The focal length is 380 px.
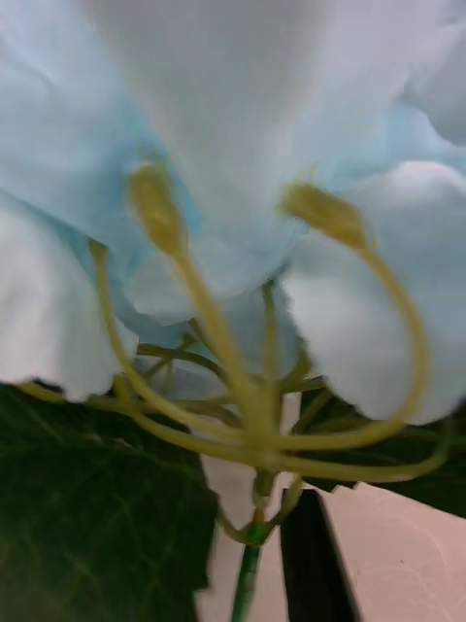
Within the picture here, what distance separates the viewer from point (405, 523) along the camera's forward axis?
0.382 feet

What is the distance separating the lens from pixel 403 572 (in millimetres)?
117

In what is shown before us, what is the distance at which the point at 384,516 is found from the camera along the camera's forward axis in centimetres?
11.7

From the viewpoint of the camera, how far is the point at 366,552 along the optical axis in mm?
118

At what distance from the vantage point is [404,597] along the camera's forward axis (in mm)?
118
